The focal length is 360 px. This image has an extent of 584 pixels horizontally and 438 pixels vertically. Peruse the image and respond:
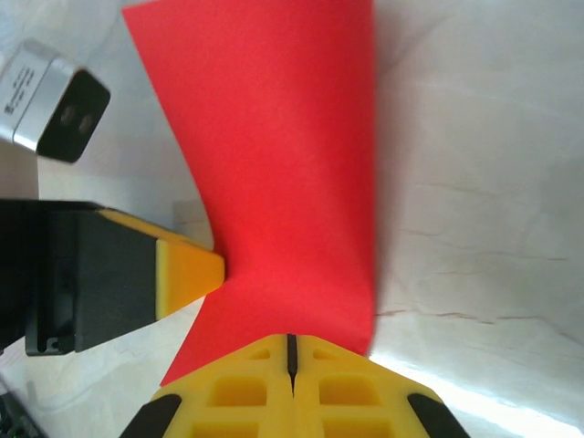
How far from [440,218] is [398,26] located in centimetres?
6.7

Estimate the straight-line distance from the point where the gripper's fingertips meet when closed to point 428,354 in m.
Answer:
0.056

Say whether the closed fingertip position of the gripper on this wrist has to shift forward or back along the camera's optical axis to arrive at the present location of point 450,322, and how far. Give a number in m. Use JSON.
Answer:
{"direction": "forward", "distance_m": 0.024}

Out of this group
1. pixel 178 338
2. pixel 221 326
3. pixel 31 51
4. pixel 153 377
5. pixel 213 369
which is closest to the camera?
pixel 213 369

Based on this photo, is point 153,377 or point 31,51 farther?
point 153,377

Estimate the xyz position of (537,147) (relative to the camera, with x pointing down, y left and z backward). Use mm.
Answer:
(-21, -70, -100)

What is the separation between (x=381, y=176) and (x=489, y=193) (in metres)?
0.035

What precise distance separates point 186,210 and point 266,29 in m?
0.109

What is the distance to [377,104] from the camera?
129 mm

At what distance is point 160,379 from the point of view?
0.232 meters

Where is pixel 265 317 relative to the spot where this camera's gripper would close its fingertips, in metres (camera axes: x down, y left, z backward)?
(0.010, 0.012, -0.073)

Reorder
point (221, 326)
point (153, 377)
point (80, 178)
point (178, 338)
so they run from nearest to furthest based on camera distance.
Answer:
point (221, 326)
point (178, 338)
point (153, 377)
point (80, 178)

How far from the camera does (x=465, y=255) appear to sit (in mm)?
113

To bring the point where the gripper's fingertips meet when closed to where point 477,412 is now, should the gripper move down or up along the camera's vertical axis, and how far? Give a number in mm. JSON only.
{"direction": "down", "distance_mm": 26}

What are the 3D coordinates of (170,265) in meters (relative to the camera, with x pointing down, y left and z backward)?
(0.020, 0.051, -0.155)

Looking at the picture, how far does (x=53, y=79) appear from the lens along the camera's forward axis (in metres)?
0.146

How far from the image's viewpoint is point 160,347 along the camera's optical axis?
9.04 inches

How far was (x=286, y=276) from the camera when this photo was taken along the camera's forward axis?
15.6cm

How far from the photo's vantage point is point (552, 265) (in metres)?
0.099

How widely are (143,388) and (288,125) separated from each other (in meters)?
0.214

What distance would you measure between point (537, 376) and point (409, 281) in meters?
0.044

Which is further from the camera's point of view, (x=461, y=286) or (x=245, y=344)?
(x=245, y=344)

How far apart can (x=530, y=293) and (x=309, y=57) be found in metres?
0.103

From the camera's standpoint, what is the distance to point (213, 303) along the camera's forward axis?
18.9 centimetres

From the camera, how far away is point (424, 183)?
4.72 inches

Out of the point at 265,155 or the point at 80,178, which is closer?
the point at 265,155

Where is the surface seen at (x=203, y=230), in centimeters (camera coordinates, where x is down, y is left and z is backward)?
(0.5, 4.6, -19.5)
